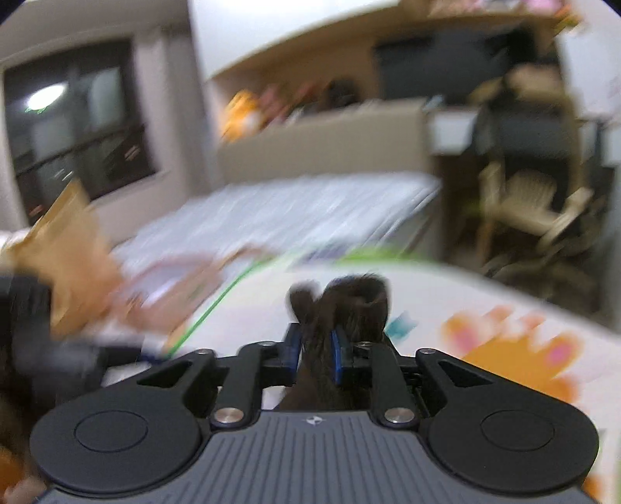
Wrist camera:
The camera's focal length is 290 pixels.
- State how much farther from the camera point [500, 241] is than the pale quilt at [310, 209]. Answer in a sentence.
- I'd say 0.32 meters.
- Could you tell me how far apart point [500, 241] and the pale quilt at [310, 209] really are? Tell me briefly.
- ~1.02 meters
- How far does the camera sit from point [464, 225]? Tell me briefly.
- Roughly 1.42 meters.
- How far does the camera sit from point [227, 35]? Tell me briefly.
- Roughly 1.40 meters from the viewpoint.
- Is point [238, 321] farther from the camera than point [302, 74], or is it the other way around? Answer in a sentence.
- The farther one is point [302, 74].
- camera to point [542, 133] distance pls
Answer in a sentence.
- I'd estimate 0.77 meters.
